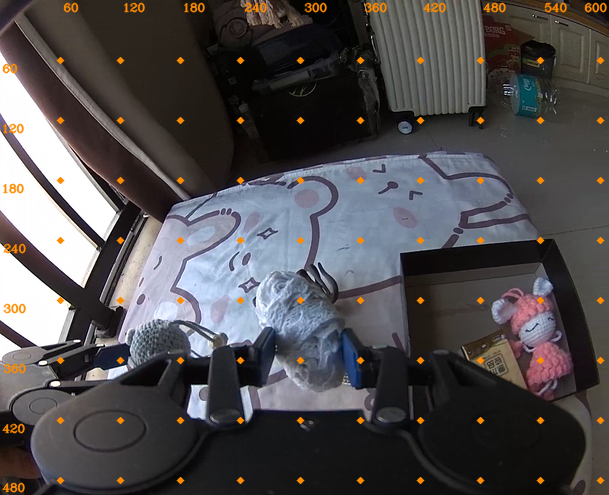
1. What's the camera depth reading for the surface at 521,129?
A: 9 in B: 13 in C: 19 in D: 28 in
D
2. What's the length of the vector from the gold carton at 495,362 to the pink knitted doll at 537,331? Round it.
2 in
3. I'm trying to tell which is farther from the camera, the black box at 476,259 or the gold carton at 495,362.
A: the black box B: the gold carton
A
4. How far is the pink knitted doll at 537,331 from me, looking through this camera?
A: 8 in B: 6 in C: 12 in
A
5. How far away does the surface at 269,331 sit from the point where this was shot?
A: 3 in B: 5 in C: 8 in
B
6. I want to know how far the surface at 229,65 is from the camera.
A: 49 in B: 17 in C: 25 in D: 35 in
D
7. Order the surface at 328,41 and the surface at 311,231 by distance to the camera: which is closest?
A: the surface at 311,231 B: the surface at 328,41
A
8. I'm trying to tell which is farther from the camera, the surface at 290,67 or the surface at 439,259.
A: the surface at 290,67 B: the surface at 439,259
A
